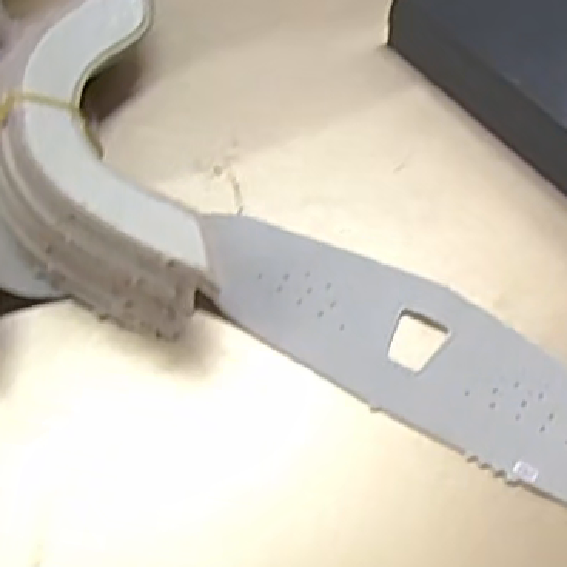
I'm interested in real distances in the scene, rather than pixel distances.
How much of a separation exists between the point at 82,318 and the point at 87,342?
0.035 feet

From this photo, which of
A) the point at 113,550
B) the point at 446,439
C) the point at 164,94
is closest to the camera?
the point at 113,550

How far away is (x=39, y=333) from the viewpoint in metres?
0.296

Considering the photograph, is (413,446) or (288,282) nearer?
(413,446)

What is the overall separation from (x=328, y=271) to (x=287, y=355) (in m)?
0.039

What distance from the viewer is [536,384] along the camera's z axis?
0.993 feet

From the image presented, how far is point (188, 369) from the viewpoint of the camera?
295 millimetres

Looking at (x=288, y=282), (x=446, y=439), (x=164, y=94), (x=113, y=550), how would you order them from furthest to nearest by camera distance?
(x=164, y=94) > (x=288, y=282) > (x=446, y=439) > (x=113, y=550)

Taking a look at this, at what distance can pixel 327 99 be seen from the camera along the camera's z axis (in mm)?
377

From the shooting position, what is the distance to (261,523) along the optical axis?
27.4 centimetres

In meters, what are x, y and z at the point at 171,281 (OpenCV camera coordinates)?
(-0.036, -0.001, 0.281)

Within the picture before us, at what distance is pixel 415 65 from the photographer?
38.8 cm

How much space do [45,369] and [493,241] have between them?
0.576ft

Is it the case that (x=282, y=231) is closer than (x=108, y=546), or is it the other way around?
(x=108, y=546)

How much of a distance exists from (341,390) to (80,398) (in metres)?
0.088

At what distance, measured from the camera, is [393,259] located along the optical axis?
32.9 centimetres

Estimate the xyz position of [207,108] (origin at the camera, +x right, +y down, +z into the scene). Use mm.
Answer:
(-32, -72, 366)

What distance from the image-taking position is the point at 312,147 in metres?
0.358

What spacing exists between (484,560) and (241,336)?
10.9cm

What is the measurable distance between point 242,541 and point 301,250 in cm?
11.1

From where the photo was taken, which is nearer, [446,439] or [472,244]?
[446,439]

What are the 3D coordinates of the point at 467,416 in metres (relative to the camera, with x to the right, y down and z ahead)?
(0.062, 0.045, 0.294)

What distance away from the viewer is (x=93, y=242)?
0.937ft
